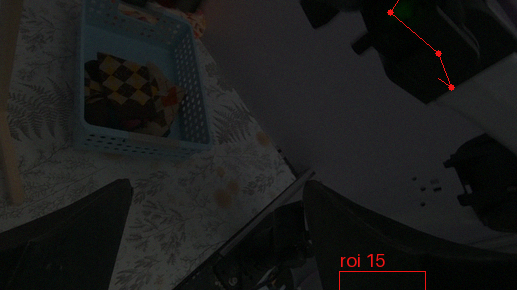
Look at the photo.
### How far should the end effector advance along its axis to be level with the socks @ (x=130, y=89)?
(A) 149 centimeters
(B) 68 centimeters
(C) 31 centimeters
(C) 31 centimeters

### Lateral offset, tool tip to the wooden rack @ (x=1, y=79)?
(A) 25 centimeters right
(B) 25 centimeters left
(B) 25 centimeters left

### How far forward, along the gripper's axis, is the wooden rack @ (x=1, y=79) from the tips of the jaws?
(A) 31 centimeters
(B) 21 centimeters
(B) 21 centimeters

